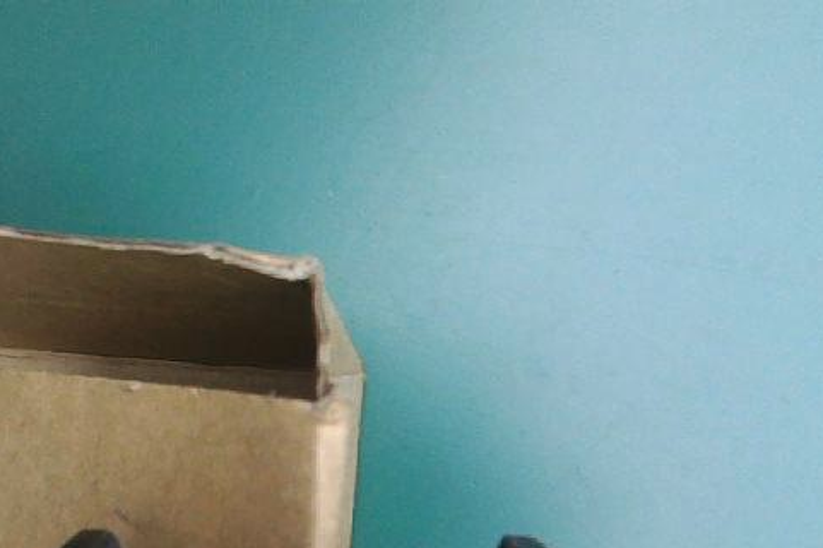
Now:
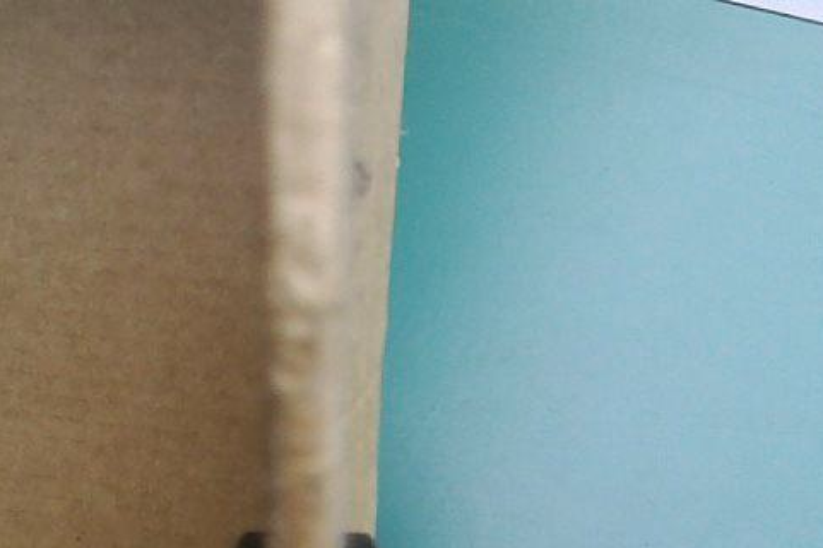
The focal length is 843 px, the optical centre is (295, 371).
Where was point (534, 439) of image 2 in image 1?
[353, 254]
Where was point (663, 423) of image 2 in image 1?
[551, 244]
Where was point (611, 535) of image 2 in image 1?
[439, 410]
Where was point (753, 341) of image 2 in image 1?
[728, 112]
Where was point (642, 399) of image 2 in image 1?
[528, 202]
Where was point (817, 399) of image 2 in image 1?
[802, 222]
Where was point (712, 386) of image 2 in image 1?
[643, 186]
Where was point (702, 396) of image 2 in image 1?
[622, 203]
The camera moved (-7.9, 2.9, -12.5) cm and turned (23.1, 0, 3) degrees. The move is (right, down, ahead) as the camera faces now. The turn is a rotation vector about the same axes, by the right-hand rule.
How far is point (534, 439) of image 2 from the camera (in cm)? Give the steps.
Same point in image 1: (353, 254)
Lens distortion: small
With the camera's turn undone = (353, 254) rotated by (-23.1, 0, -3) degrees = (357, 597)
Shift in x = 357 − 534 = -177 px
Pixels from centre = 357 − 295 = 62 px
Depth = (focal length × move right − pixels from centre × move ahead) / shift = (843 × (-7.9) − 62 × (-12.5)) / (-177) = (-6659.7 − (-775)) / (-177) = -5884.7 / (-177) = 33.2 cm
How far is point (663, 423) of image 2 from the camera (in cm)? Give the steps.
Same point in image 1: (551, 244)
Lens distortion: small
With the camera's turn undone = (551, 244) rotated by (-23.1, 0, -3) degrees = (558, 576)
Shift in y = 576 − 423 = 153 px
Pixels from centre = 576 − 371 = 205 px
Depth = (focal length × move down − pixels from centre × move ahead) / shift = (843 × 2.9 − 205 × (-12.5)) / 153 = (2444.7 − (-2562.5)) / 153 = 5007.2 / 153 = 32.7 cm
